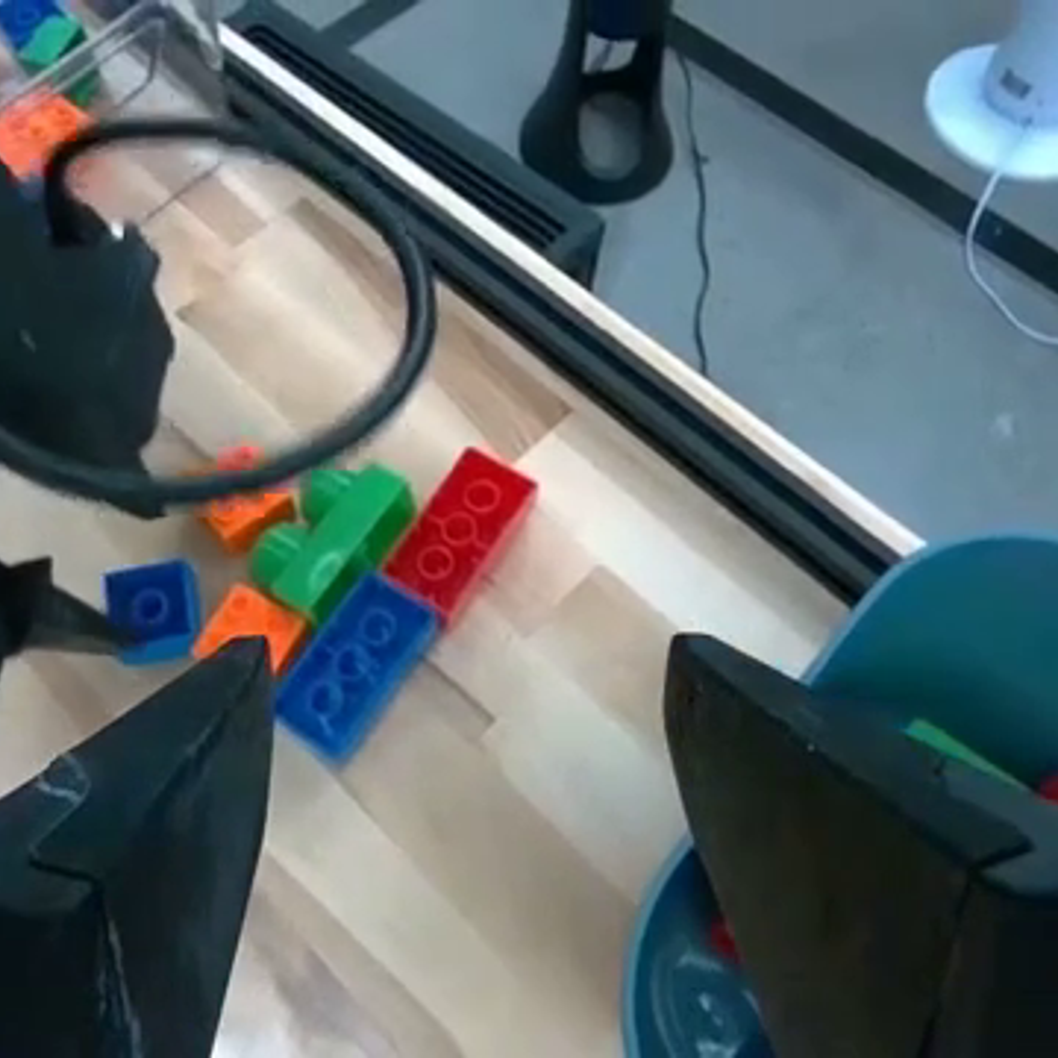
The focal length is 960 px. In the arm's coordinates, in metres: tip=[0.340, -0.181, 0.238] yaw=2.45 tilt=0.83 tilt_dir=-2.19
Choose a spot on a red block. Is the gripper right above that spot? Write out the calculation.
Red block: at (454, 542)
Going straight down, the gripper lands at: (493, 897)
Gap right in the image ≈ -0.009 m
Gap up in the image ≈ 0.122 m
Image right, in the arm's axes = (cos(yaw), sin(yaw)) = (cos(2.45), sin(2.45)) = (-0.770, 0.638)
Image up, in the arm's axes = (-sin(yaw), cos(yaw)) = (-0.638, -0.770)
Move = gap right × image right + gap up × image up = -0.009 × (-0.770, 0.638) + 0.122 × (-0.638, -0.770) = (-0.071, -0.100) m
Goal = tip + move = (0.340, -0.181) + (-0.071, -0.100) = (0.269, -0.281) m
Length of the move = √((-0.071)² + (-0.100)²) = 0.123 m
Lined up (within 0.02 m)? 0.123 ≥ 0.02, so no
